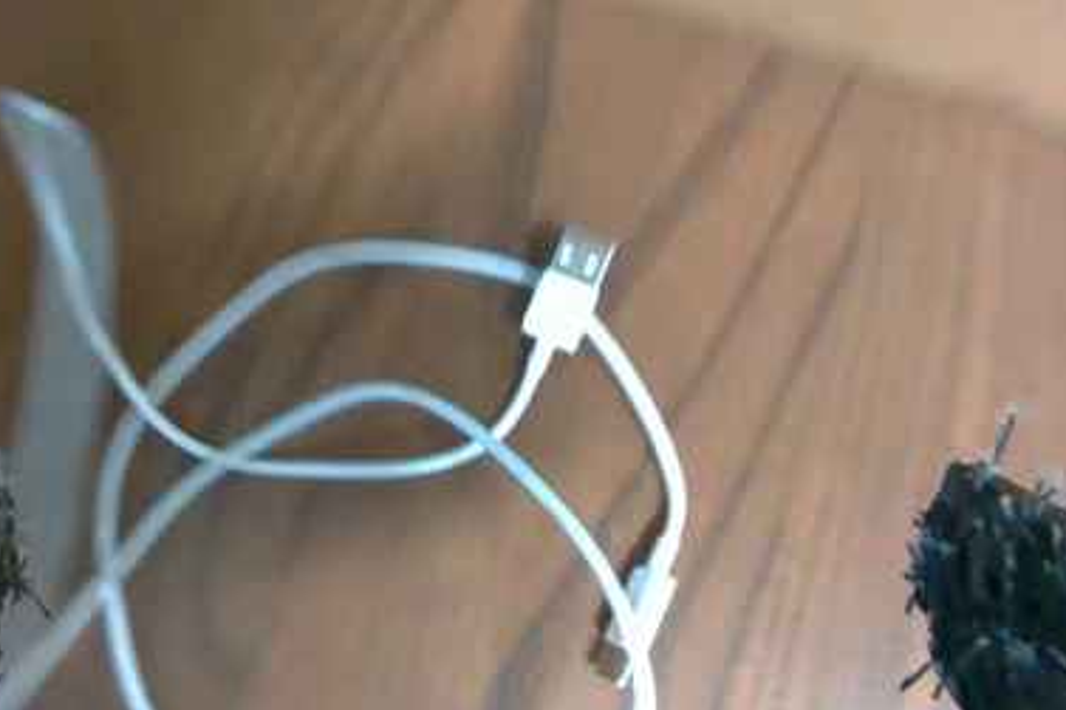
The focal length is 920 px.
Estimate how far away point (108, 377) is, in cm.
21.1
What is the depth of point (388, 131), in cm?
23.1
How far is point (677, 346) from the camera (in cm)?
21.1
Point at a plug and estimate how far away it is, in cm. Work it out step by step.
Pixel: (561, 304)
Edge pixels: (546, 341), (592, 234)
Apparent span = sqrt((592 - 546)^2 + (341 - 234)^2) = 116 px
True span ≈ 2.7 cm
Distance from the camera = focal length * true span / apparent span = 920 * 2.7 / 116 = 21.4 cm
